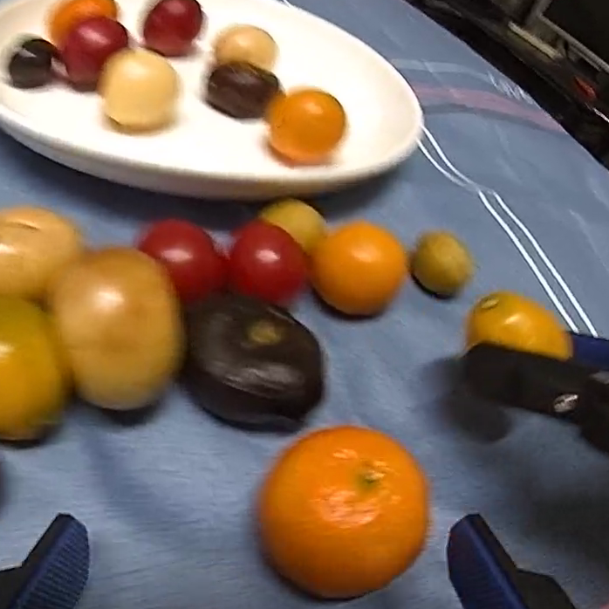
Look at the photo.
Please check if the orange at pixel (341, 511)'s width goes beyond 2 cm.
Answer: yes
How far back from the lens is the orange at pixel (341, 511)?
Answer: 12.1 cm
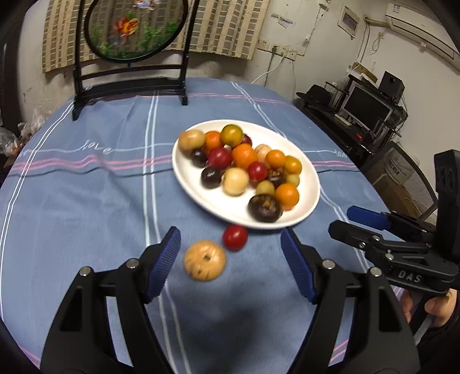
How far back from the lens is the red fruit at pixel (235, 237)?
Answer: 19.3 cm
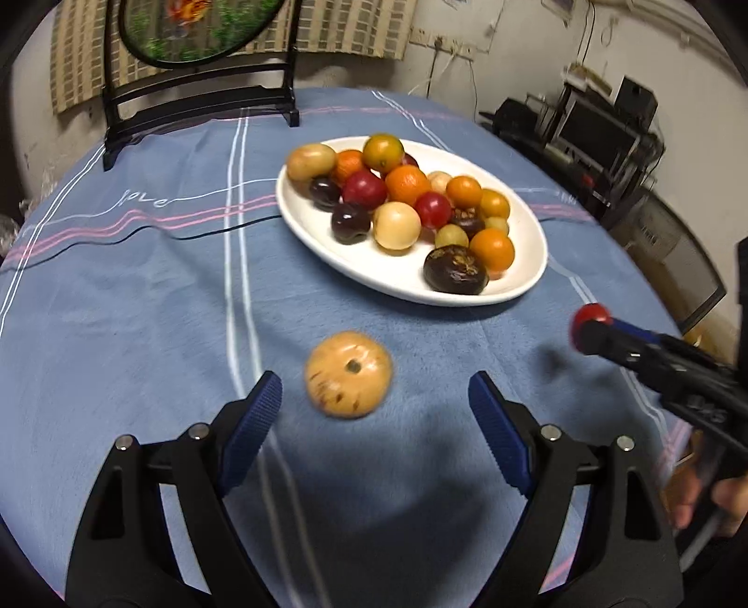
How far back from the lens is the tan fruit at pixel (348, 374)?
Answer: 13.1 cm
